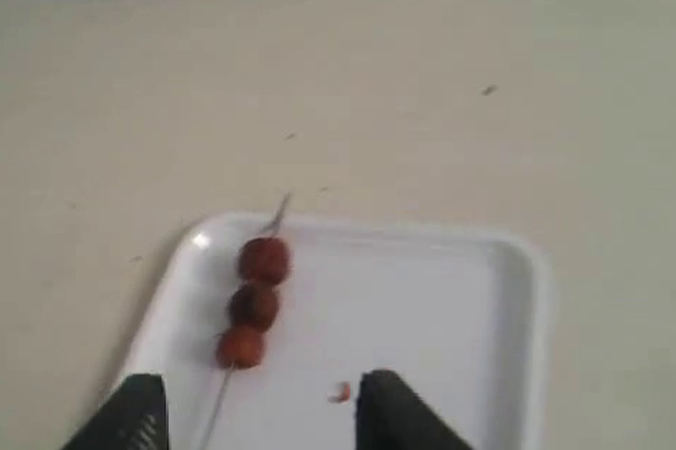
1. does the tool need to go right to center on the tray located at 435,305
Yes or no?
Yes.
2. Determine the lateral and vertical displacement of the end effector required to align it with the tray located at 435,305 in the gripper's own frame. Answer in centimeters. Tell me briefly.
The gripper should go 8.9 centimeters right and 8.3 centimeters down.
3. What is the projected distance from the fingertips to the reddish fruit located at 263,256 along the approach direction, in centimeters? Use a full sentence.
The remaining forward travel before the fingers are even with the reddish fruit located at 263,256 is 23.2 centimeters.
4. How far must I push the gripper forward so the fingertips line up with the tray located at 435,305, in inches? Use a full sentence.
To be level with the tray located at 435,305, the gripper must still advance 8.2 inches.
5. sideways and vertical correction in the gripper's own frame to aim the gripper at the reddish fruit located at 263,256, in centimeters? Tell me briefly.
The gripper should go 0.5 centimeters right and 6.6 centimeters down.
